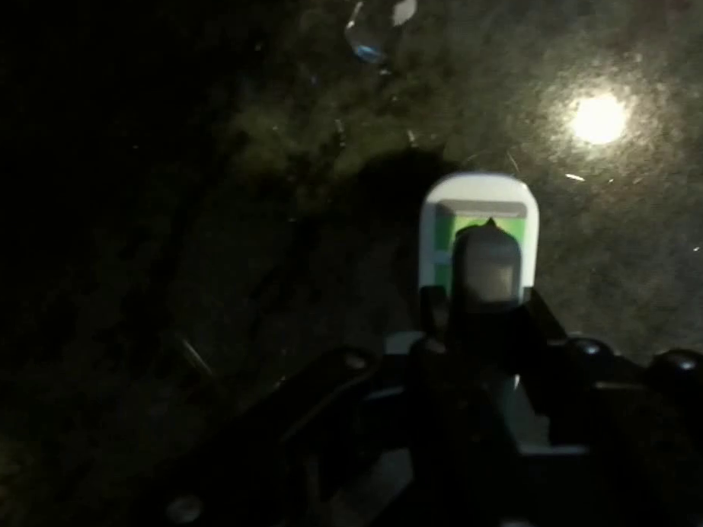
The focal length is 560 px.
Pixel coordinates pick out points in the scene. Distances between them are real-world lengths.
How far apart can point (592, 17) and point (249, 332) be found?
18.8 cm

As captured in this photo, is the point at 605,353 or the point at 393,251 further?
the point at 393,251

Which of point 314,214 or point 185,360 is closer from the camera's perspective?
point 314,214

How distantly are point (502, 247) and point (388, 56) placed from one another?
9.9 centimetres

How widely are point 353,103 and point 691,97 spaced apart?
13.3 centimetres

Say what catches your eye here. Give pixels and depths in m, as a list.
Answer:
- green-and-yellow label [442,276]: 0.172 m

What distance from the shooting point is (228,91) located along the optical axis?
0.715 feet

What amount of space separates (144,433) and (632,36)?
26.9 centimetres

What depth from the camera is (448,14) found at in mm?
208

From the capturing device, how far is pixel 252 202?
0.231 metres

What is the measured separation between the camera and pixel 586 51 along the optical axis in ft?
0.693

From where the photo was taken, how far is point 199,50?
21.4cm

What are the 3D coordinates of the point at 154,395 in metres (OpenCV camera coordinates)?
(-0.090, 0.060, 0.259)

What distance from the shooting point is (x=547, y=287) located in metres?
0.241

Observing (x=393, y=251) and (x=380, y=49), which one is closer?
(x=380, y=49)

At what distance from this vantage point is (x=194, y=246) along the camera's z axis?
9.34 inches

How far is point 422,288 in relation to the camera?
0.536ft

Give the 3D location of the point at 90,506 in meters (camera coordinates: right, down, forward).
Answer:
(-0.127, 0.119, 0.278)
